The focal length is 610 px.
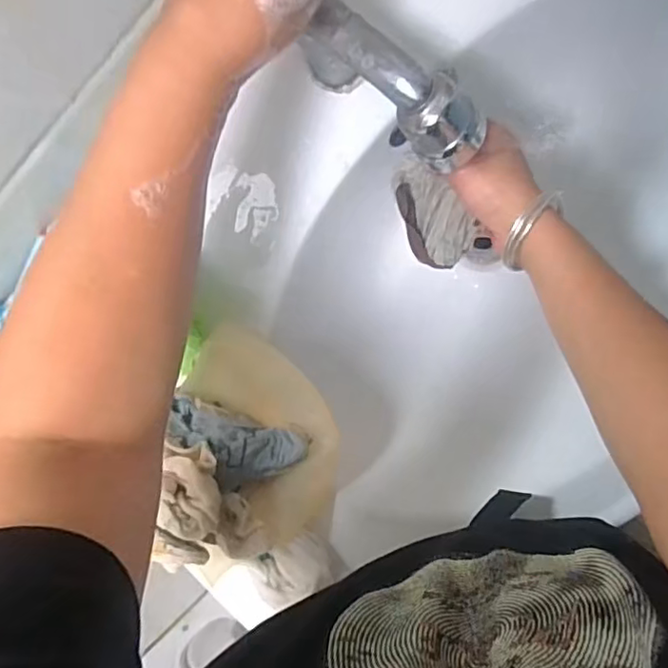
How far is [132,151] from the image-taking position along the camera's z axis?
32.4cm

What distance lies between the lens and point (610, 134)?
563mm

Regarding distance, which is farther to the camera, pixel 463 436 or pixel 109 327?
pixel 463 436

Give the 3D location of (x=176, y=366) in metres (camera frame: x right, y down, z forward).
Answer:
(-0.082, 0.021, 0.357)

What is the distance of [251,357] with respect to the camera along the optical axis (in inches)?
20.76

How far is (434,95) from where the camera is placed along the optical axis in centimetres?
40.5

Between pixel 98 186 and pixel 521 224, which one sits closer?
pixel 98 186

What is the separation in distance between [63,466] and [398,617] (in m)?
0.17

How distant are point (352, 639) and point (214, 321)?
320 millimetres

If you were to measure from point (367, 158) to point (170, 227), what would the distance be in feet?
0.82

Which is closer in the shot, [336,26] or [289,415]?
[336,26]

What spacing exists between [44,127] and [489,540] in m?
0.42

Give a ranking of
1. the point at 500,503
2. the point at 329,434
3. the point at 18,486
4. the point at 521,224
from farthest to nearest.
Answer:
the point at 329,434, the point at 500,503, the point at 521,224, the point at 18,486

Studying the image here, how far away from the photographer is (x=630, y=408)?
1.064ft

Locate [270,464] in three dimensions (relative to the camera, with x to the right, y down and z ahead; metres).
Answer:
(-0.049, 0.112, 0.518)

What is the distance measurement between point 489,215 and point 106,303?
0.841 feet

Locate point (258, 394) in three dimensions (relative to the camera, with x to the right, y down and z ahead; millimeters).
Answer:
(-59, 55, 537)

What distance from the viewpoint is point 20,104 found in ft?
1.53

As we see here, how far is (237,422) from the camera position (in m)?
0.54

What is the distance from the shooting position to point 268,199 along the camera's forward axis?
544 mm

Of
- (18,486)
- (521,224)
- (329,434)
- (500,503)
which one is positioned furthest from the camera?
(329,434)

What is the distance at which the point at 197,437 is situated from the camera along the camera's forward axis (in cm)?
51.0

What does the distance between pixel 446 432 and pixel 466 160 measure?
261mm
